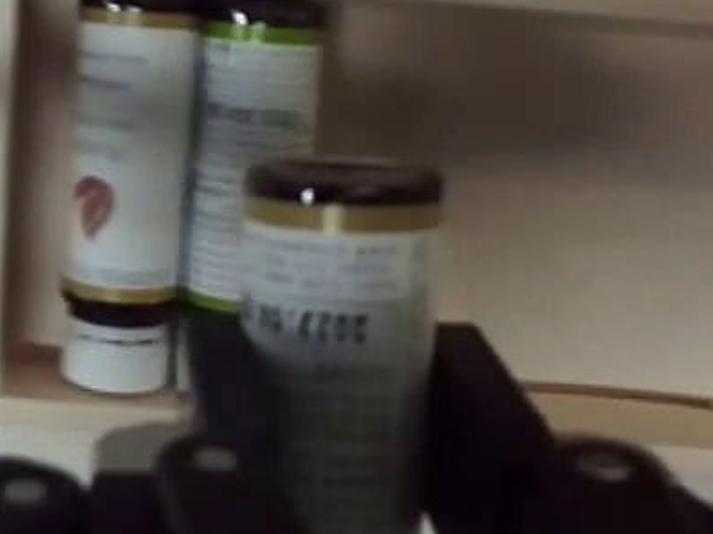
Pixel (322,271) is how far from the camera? 0.160 m.
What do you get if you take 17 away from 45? It's 28.
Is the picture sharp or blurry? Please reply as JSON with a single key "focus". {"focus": "blurry"}
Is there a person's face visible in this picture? No, there is no face in view.
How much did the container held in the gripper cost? The photo can't tell.
